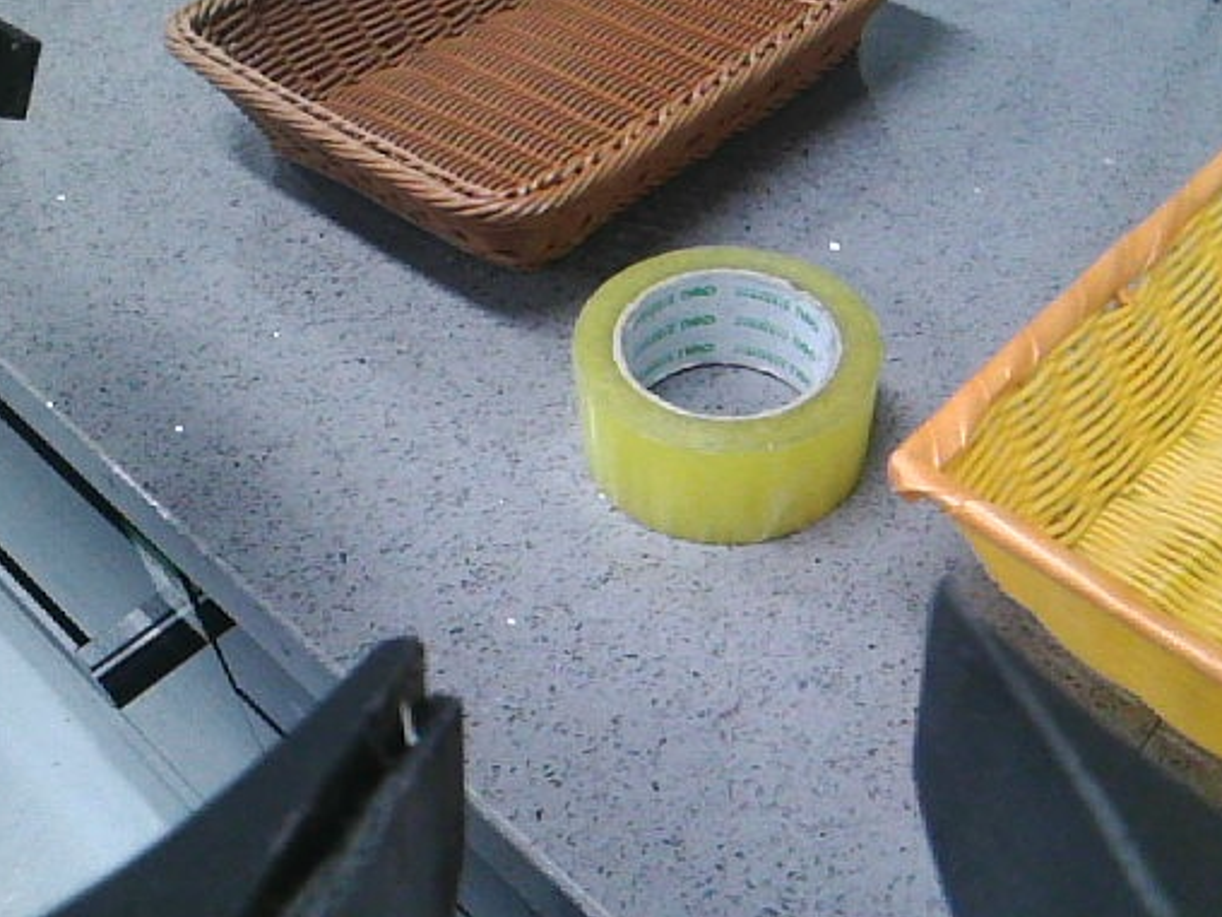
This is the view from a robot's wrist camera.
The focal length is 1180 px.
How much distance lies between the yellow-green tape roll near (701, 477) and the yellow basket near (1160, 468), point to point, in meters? 0.167 meters
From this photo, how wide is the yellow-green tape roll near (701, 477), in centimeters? 10.2 centimeters
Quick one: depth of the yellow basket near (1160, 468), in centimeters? 42.5 centimeters
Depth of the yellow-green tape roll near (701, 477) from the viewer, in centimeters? 39.5 centimeters
